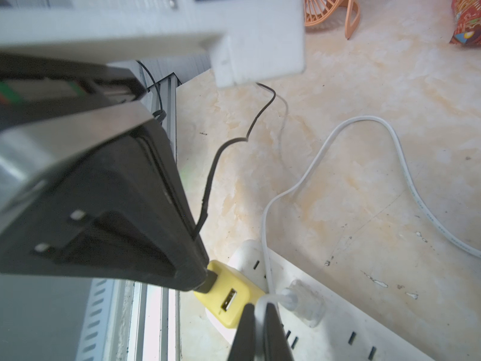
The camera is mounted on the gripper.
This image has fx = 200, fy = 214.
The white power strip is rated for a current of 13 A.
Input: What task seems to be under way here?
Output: The gripper seems to be plugging in or unplugging a yellow plug.
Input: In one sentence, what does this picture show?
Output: It shows a close view of a robot-style gripper working at a white multi-socket strip on a light-coloured surface.
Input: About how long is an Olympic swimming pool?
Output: An Olympic swimming pool is 50 metres long.
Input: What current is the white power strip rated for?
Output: The white power strip is rated for 13 A.
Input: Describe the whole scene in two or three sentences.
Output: A black gripper reaches in from the left over a pale, marbled surface, with its tip at a yellow plug on a white power strip. A white cable and a black cable curve across the surface. Part of an orange object and a colourful shiny packet show along the top edge.
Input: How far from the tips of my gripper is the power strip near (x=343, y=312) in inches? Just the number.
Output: 3.4
